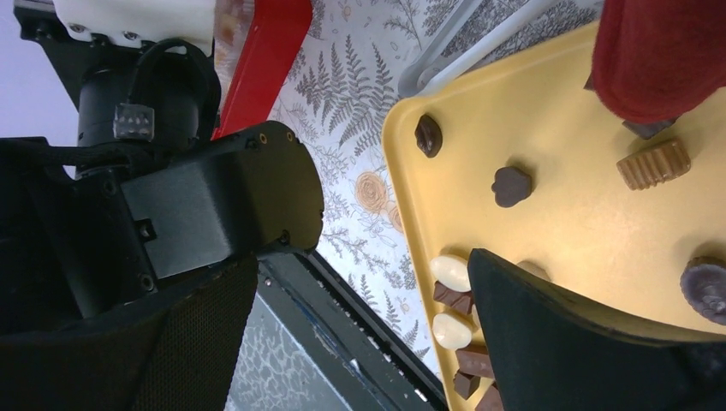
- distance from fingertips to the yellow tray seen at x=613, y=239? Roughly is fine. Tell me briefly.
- Roughly 171 mm.
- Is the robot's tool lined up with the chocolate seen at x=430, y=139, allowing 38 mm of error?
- Nope
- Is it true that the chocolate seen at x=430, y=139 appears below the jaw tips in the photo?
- Nope.
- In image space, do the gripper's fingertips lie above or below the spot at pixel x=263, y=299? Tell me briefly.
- In the image, the gripper's fingertips are above the spot at pixel x=263, y=299.
